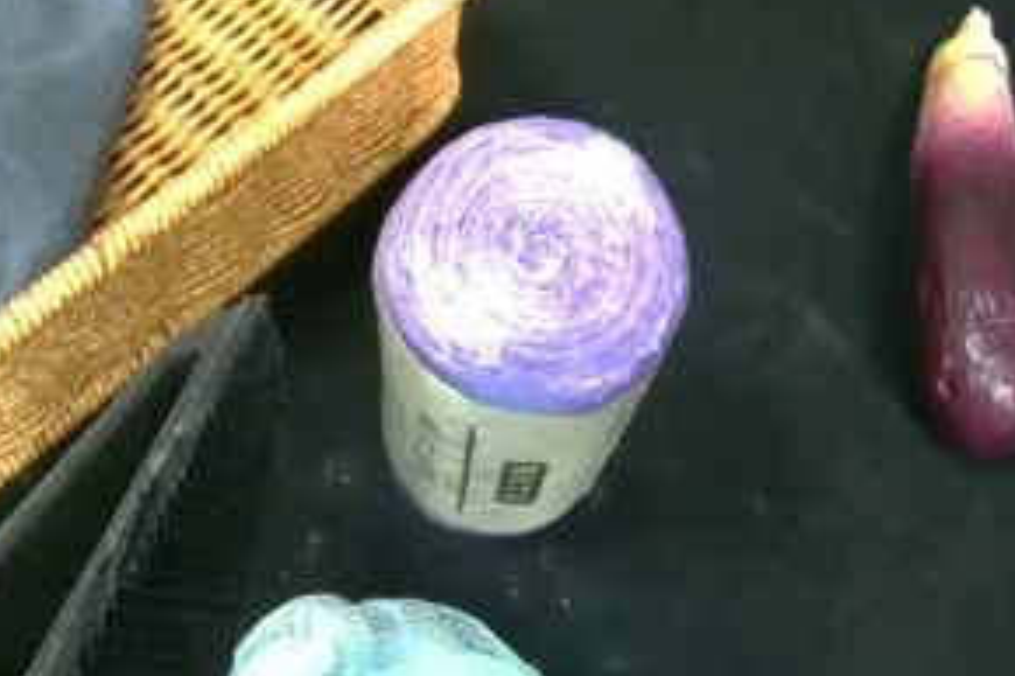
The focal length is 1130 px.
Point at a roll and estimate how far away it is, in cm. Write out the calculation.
Pixel: (533, 271)
Edge pixels: (379, 327), (677, 327)
Span in pixels = 677 - 379 = 298 px
Actual span: about 5.9 cm
Depth = focal length * actual span / span in pixels = 1130 * 5.9 / 298 = 22.4 cm
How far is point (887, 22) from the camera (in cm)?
41.2
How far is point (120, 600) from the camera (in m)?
0.08
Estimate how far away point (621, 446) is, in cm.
33.0
